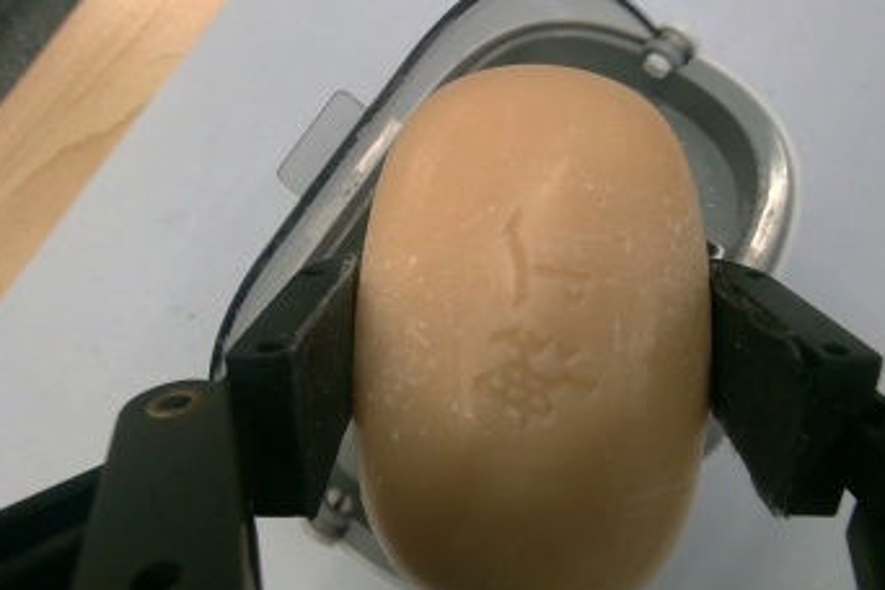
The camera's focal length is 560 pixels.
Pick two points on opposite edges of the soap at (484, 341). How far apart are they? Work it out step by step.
True size ≈ 5.5 cm
Opposite edges: (355, 341), (707, 341)
Size in the image = 707 - 355 = 352 px
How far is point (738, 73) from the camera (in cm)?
16.8
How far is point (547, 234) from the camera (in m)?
0.08
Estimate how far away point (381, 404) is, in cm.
8.2
